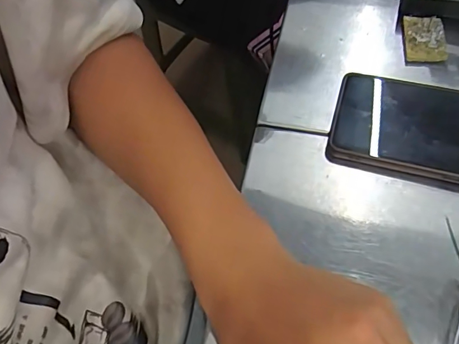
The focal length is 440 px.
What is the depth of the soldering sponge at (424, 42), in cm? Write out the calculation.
Opposite edges: (424, 17), (424, 63)
Actual size ≈ 4.1 cm
Apparent size = 63 − 17 = 46 px
Distance from the camera = focal length × actual size ÷ apparent size = 440 × 4.1 ÷ 46 = 39.2 cm
